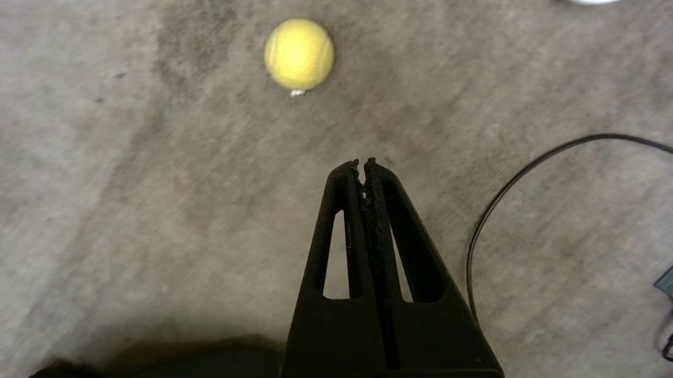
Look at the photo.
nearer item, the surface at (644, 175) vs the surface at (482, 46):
the surface at (482, 46)
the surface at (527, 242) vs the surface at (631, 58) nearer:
the surface at (631, 58)
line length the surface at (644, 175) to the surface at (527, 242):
6.1 in
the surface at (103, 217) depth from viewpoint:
18.3 in
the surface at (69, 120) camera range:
16.7 in
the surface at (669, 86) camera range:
18.3 in
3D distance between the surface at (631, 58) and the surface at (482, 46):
6.5 in
